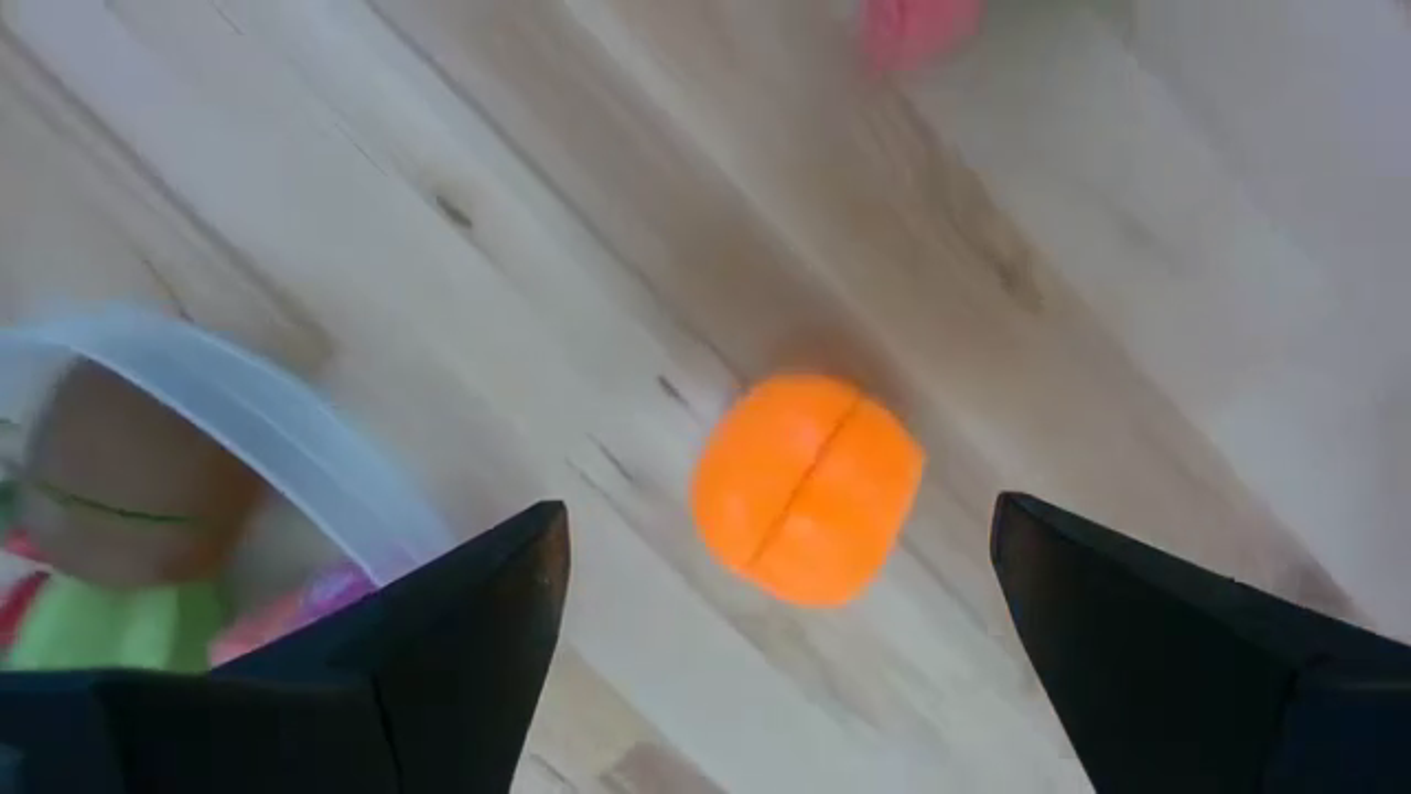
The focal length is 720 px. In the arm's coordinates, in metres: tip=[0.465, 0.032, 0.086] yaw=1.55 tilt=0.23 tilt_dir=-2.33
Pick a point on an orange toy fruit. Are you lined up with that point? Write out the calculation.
Orange toy fruit: at (808, 484)
Where the gripper would land: (795, 456)
Error right in the picture ~ 0.002 m
Error up in the picture ~ -0.006 m
Picture right, in the arm's axes = (cos(yaw), sin(yaw)) = (cos(1.55), sin(1.55)) = (0.021, 1.000)
Picture up, in the arm's axes = (-sin(yaw), cos(yaw)) = (-1.000, 0.021)
Move = error right * picture right + error up * picture up = 0.002 * (0.021, 1.000) + (-0.006) * (-1.000, 0.021) = (0.006, 0.002) m
Target = tip + move = (0.465, 0.032) + (0.006, 0.002) = (0.471, 0.034) m
Length of the move = sqrt(0.006**2 + 0.002**2) = 0.006 m
Lined up (within 0.02 m)? 0.006 < 0.02, so yes
